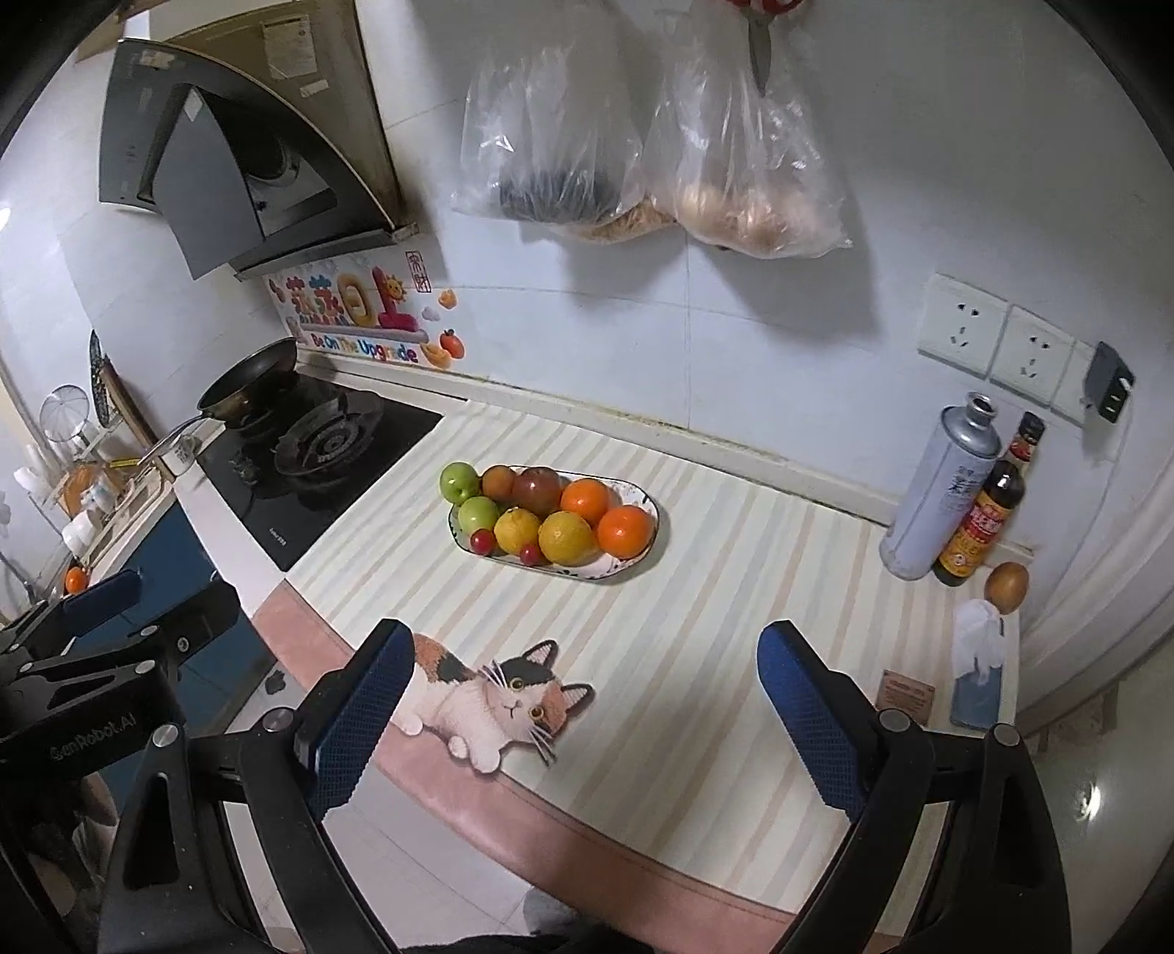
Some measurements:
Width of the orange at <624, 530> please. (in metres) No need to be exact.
0.06 meters

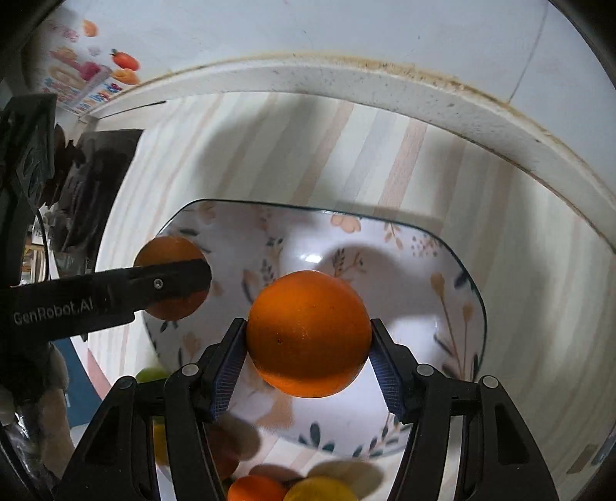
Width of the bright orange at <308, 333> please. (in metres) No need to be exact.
0.05 meters

